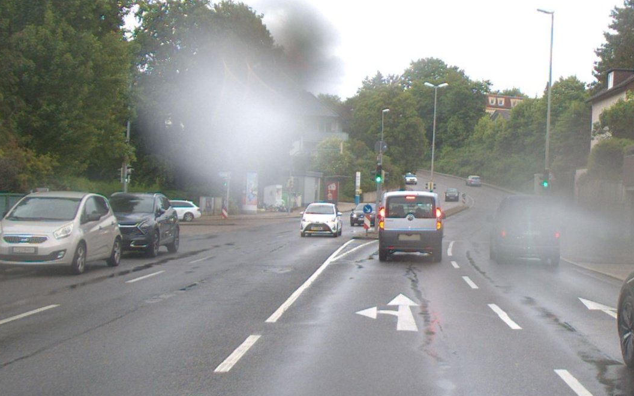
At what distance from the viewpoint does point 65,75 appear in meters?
30.7

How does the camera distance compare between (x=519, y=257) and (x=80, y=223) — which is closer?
(x=80, y=223)

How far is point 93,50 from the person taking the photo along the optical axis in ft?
104

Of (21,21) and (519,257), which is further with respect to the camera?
(21,21)

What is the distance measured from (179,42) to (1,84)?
46.8 metres

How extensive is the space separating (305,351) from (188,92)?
6665 centimetres

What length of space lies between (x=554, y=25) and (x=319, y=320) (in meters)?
34.9

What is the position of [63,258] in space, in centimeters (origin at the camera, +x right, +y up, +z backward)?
(-494, -113, -1970)

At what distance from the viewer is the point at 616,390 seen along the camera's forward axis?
7987mm

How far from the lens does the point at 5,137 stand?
2914cm

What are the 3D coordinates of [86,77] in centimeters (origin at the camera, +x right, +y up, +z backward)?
(-710, 358, -3111)

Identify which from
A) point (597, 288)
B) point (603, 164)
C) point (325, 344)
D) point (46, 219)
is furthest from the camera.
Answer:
point (603, 164)

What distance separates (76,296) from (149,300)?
1.52 m

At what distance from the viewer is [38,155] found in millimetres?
28460

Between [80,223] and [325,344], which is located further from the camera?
[80,223]

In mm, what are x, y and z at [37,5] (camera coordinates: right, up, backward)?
(-8484, 5613, -30839)

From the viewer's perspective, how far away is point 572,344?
427 inches

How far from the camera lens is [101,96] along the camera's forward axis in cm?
3408

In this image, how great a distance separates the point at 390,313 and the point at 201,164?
6299cm

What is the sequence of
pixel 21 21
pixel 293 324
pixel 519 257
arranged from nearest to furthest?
pixel 293 324 → pixel 519 257 → pixel 21 21

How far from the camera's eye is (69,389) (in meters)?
8.16

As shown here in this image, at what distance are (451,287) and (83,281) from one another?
6.81 metres

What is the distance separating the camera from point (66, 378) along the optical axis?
8.62 metres
